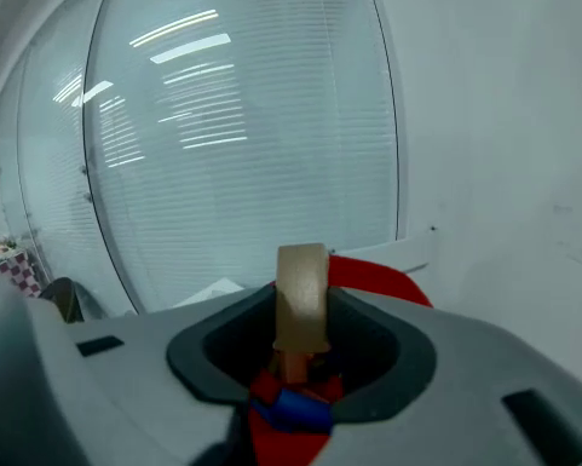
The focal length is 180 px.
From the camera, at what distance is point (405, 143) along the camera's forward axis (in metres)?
0.399

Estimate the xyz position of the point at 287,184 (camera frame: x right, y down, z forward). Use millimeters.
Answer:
(-10, -130, 480)

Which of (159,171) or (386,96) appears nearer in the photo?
(386,96)

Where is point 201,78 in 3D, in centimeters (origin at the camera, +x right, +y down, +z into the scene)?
(-25.9, -41.6, 36.7)

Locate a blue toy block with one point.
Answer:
(297, 408)

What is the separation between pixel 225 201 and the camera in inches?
19.90

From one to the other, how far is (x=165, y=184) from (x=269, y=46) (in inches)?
19.91

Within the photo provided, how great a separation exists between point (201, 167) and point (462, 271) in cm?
98.6

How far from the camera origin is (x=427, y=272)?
1.805ft

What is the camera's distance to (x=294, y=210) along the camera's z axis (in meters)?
0.507

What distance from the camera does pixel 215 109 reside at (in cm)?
40.4

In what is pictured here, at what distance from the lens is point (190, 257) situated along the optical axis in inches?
23.13

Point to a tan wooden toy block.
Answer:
(303, 282)

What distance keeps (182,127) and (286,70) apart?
13.12 inches

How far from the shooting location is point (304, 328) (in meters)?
0.101

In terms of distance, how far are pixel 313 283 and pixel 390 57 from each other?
57.9 centimetres

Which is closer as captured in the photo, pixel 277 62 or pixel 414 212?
pixel 277 62

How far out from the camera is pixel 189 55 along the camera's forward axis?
1.100 ft
